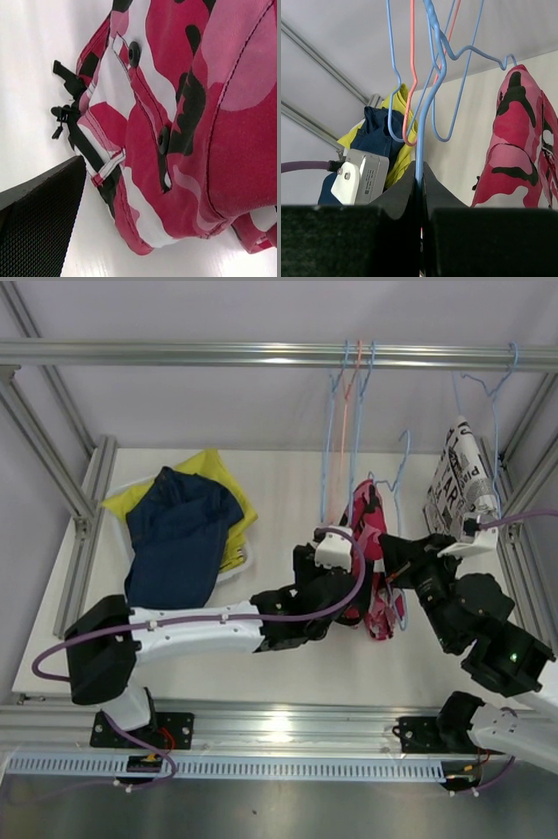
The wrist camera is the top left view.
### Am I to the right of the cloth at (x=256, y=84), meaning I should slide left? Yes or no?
no

